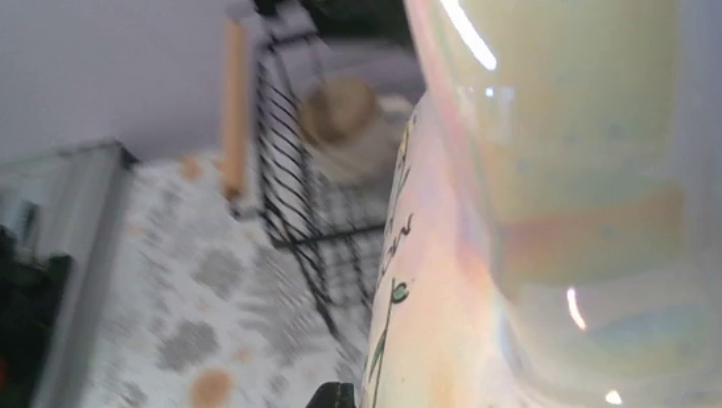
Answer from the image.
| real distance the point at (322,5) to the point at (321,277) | 468 mm |
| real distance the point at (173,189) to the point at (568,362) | 706 mm |
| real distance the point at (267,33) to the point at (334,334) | 397 mm |
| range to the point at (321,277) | 581 mm |
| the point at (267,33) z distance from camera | 721 mm |
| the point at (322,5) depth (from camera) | 130 mm |
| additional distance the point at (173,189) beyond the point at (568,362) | 654 mm |
